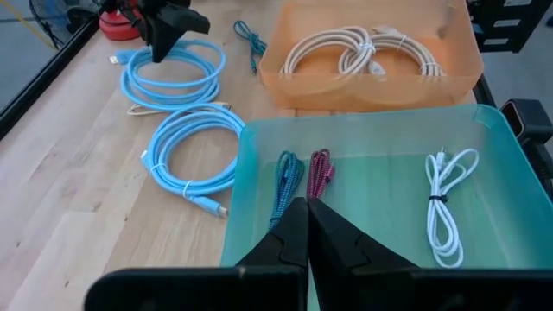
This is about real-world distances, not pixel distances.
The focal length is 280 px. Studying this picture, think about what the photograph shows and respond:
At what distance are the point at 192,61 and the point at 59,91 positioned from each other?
28.1 cm

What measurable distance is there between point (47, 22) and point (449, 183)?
8.949ft

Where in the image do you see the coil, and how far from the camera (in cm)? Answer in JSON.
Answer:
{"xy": [174, 79], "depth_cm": 49.0}

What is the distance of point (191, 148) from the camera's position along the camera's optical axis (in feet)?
1.29

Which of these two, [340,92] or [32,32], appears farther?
[32,32]

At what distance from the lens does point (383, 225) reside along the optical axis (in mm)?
290

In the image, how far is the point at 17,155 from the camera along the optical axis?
1.447ft

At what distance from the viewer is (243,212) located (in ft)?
0.99

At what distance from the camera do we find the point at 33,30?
2601 mm

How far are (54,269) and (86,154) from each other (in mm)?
171

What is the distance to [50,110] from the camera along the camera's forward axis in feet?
1.63

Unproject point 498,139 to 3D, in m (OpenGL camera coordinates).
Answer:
(0.212, 0.019, -0.267)

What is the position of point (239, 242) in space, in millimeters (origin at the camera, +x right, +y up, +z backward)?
(-41, -88, -293)

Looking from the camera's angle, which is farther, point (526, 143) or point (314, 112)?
point (314, 112)

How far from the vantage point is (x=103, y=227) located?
341mm

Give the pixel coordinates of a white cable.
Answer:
[438,199]

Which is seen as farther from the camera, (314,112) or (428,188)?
(314,112)

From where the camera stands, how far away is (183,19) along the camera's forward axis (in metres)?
0.37

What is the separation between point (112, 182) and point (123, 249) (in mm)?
104
